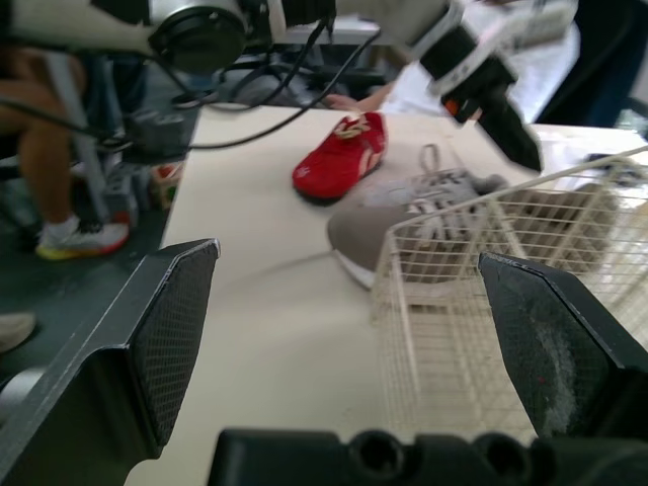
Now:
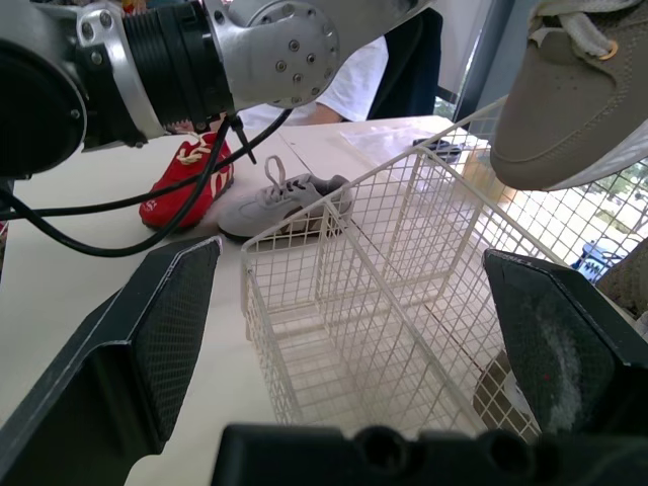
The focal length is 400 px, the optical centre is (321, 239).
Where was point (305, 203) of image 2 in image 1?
[457, 198]
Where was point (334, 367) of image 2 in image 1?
[455, 375]
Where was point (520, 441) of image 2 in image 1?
on the gripper
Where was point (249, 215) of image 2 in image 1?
[395, 199]
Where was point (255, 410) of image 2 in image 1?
[366, 393]
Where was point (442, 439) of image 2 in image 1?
on the gripper
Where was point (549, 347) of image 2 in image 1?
on the gripper
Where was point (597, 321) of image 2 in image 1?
on the gripper
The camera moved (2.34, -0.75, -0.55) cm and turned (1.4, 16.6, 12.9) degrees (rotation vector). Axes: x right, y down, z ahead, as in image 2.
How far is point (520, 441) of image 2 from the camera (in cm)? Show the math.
Match in image 1: it moves with the camera, so can't triangulate
Depth by eye: about 4.9 cm
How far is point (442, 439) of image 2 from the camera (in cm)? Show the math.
Match in image 1: it moves with the camera, so can't triangulate
Depth by eye: about 5.0 cm
